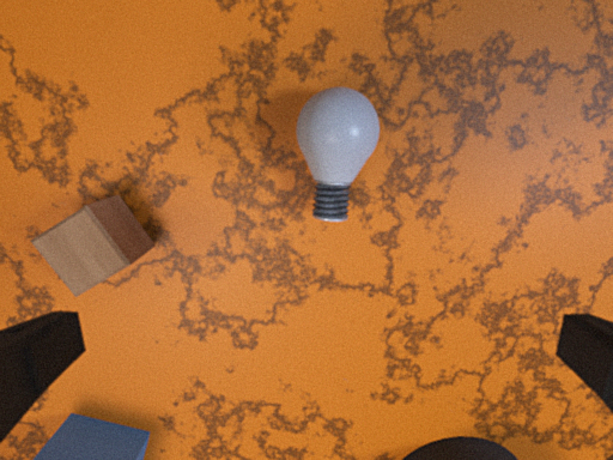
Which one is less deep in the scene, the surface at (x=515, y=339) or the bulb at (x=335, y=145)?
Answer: The bulb at (x=335, y=145)
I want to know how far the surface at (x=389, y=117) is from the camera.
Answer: 17.1 cm
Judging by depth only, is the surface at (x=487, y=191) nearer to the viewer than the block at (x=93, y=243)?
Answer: No
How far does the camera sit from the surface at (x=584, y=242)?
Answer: 18.8 cm
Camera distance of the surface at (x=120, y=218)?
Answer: 16.7 cm
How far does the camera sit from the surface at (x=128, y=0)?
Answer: 15.7 cm
